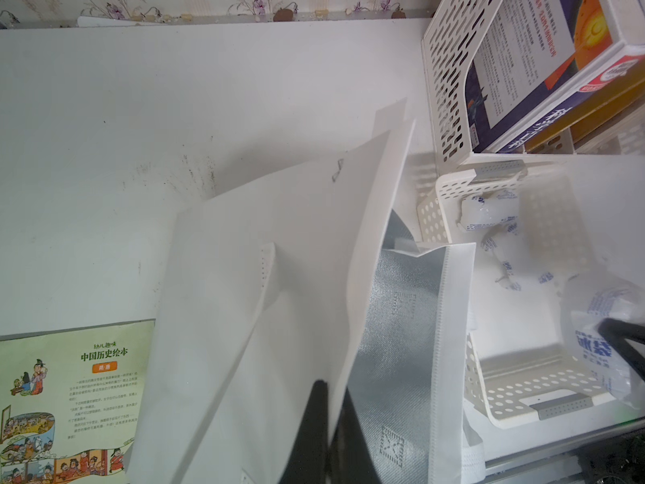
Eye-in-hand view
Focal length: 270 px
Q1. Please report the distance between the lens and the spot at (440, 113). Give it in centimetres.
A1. Approx. 43.6 centimetres

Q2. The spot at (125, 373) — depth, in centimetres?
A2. Approx. 36.3 centimetres

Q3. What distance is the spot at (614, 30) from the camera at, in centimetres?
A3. Approx. 21.1 centimetres

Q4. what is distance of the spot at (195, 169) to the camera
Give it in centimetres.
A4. Approx. 41.5 centimetres

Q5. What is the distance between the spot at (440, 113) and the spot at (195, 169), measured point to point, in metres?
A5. Approx. 0.397 metres

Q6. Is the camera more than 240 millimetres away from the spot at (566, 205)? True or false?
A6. True

